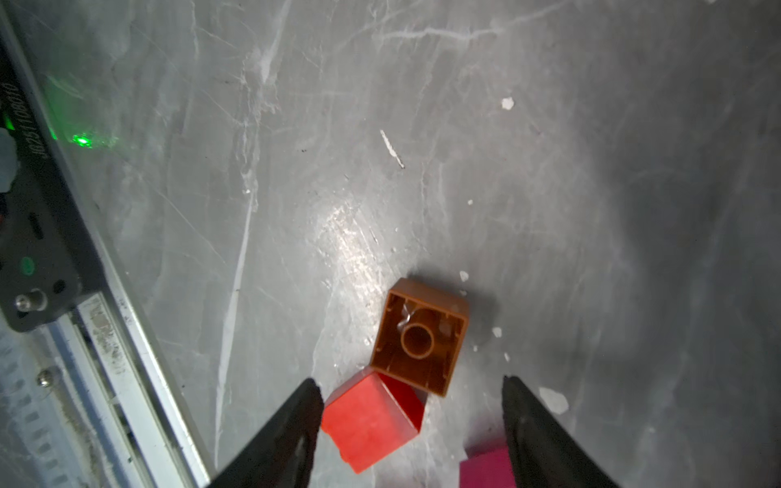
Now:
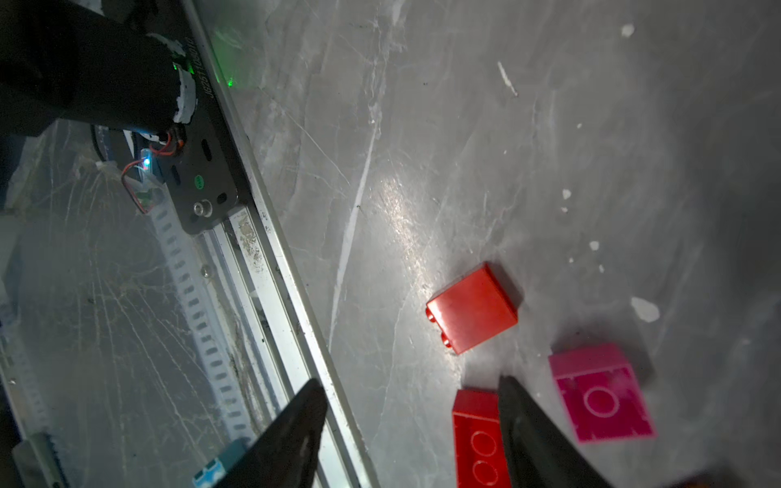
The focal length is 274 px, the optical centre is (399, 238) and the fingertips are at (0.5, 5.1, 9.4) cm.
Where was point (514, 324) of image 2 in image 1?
[416, 434]
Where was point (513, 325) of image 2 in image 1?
[416, 436]
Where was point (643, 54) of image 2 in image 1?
[524, 129]
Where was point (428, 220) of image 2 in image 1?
[319, 306]
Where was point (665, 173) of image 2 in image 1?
[558, 253]
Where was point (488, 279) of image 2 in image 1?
[383, 383]
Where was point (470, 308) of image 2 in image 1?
[367, 418]
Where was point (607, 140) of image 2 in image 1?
[499, 219]
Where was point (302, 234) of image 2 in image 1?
[174, 325]
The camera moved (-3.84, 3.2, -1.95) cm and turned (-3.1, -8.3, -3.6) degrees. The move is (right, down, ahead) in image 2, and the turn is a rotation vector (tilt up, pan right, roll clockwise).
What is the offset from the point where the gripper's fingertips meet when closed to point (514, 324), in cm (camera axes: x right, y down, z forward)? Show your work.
Match in image 1: (416, 434)
Lens distortion: small
Without the rotation = (416, 434) rotated by (3.1, 8.3, 3.6) degrees = (443, 417)
Parallax in y = 417 - 324 = 93 px
Pixels from centre = 417 - 238 = 179 px
Depth = (focal length * move down - pixels from centre * move ahead) / parallax = (274 * 3.2 - 179 * (-1.95)) / 93 = (876.8 - (-349.05)) / 93 = 1225.85 / 93 = 13.2 cm
Right of the camera ≈ 5.5 cm
Down from the camera ≈ 3.9 cm
From the fingertips = (right, down, depth) - fingertips = (5.5, 3.9, 13.2) - (0.5, 5.1, 9.4) = (5.0, -1.2, 3.8) cm
If I closed now, would that point be between the fingertips? no
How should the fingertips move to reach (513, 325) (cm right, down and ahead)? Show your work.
Match in image 1: (416, 436)
Lens distortion: small
Without the rotation = (416, 436) rotated by (3.1, 8.3, 3.6) degrees = (443, 419)
Parallax in y = 419 - 325 = 94 px
Pixels from centre = 419 - 238 = 181 px
Depth = (focal length * move down - pixels from centre * move ahead) / parallax = (274 * 3.2 - 181 * (-1.95)) / 94 = (876.8 - (-352.95)) / 94 = 1229.75 / 94 = 13.1 cm
Right of the camera ≈ 5.4 cm
Down from the camera ≈ 3.9 cm
From the fingertips = (right, down, depth) - fingertips = (5.4, 3.9, 13.1) - (0.5, 5.1, 9.4) = (4.9, -1.2, 3.7) cm
If I closed now, would that point be between the fingertips? no
